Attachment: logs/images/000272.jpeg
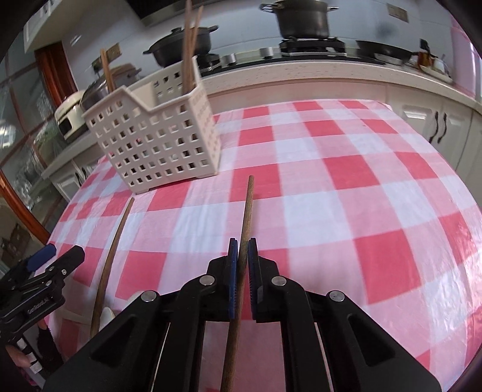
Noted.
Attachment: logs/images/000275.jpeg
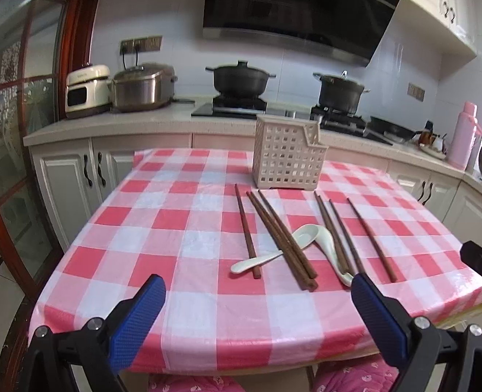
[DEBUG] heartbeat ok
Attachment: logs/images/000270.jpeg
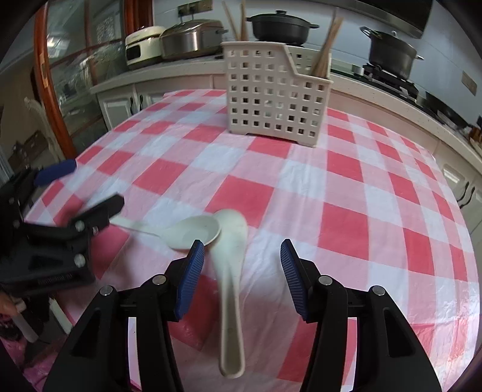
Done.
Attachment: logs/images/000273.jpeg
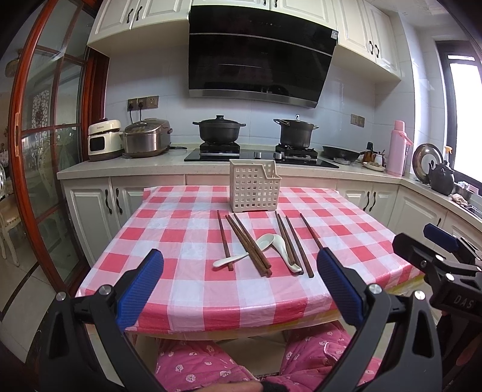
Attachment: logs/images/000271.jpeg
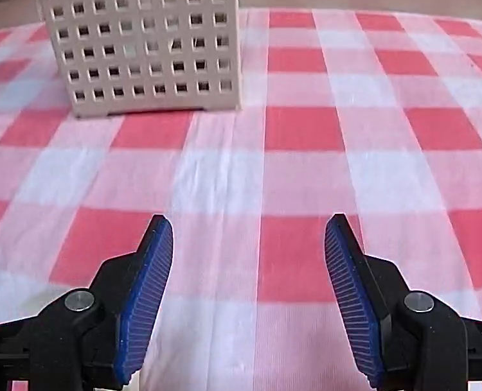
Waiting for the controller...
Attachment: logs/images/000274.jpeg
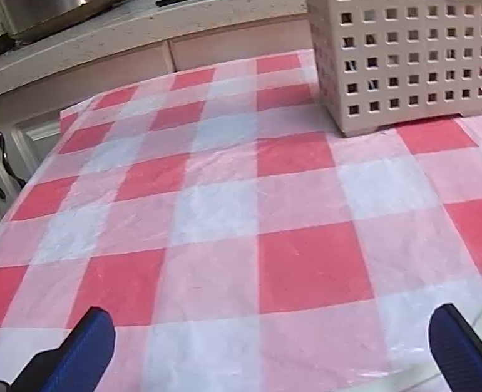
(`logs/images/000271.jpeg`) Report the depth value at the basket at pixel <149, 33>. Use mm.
257 mm
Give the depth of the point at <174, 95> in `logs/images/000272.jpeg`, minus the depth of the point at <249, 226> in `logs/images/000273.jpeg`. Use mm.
-267 mm
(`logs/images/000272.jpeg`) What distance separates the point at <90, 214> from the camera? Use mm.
260 mm
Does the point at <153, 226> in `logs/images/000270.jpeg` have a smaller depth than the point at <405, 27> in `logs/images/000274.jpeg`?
yes
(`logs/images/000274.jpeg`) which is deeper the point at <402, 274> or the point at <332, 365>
the point at <402, 274>
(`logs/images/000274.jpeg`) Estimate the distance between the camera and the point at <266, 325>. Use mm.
175 mm
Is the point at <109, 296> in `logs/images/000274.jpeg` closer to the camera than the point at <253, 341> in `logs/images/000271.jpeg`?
no
